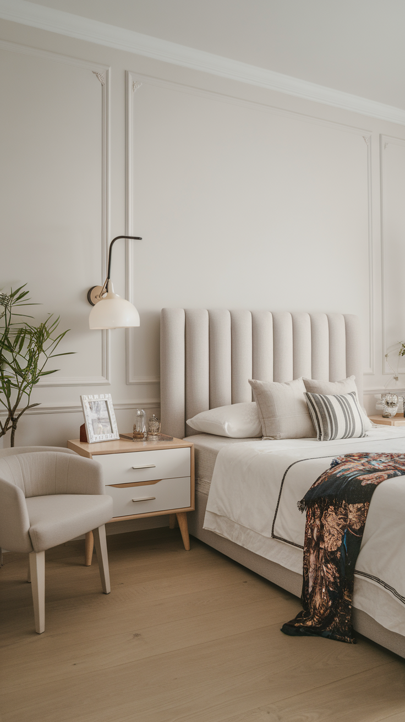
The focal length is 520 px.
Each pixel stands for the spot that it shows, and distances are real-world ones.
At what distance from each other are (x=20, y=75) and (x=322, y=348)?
2.67 metres

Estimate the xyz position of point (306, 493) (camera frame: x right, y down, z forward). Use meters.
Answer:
(0.44, 0.56, 2.19)

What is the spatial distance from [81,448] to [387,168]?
3.52 m

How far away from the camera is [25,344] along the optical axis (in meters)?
3.07

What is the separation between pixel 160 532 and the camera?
11.1ft

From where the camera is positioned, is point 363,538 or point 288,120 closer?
point 363,538

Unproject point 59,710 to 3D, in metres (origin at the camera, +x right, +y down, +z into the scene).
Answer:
(-0.44, 1.07, 1.59)

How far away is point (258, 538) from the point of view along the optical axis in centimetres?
247

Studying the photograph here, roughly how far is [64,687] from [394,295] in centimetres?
387

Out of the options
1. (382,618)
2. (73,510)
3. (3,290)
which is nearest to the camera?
(382,618)

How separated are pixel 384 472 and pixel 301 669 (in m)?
0.77

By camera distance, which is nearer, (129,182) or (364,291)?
(129,182)

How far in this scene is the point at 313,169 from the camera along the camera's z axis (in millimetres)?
4125

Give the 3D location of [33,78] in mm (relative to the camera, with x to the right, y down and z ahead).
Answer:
(-1017, -1698, 3127)

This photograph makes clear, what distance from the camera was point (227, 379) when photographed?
350 centimetres

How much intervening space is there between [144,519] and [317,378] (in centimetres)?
159

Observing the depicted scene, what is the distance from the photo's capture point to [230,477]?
8.91ft

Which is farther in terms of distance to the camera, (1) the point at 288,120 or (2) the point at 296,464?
(1) the point at 288,120

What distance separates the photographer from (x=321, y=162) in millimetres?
4168

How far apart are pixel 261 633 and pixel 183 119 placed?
125 inches

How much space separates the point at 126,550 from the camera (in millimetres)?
3037

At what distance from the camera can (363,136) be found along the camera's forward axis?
14.4ft

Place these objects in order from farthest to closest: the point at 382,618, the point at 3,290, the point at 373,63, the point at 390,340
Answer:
the point at 390,340 > the point at 373,63 > the point at 3,290 > the point at 382,618
